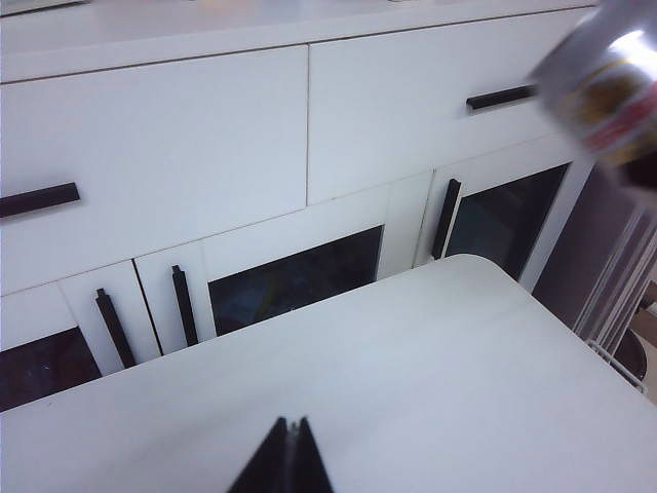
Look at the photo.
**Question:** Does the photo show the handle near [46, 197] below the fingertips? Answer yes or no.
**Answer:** no

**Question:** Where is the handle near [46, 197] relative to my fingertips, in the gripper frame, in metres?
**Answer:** 0.233 m to the left, then 0.072 m down, then 0.291 m forward

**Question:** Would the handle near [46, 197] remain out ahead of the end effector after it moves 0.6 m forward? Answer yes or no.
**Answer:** no

